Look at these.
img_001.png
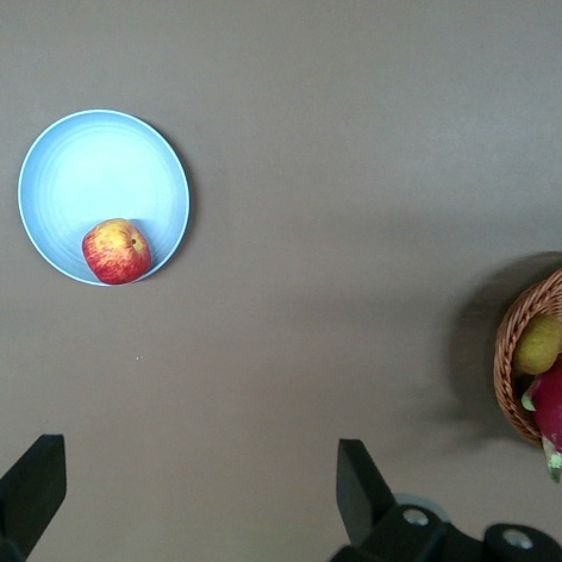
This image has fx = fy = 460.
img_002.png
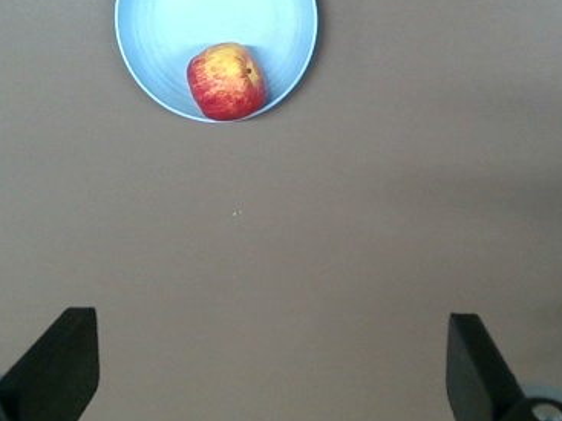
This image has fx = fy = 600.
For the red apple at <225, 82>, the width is 7.0 centimeters.
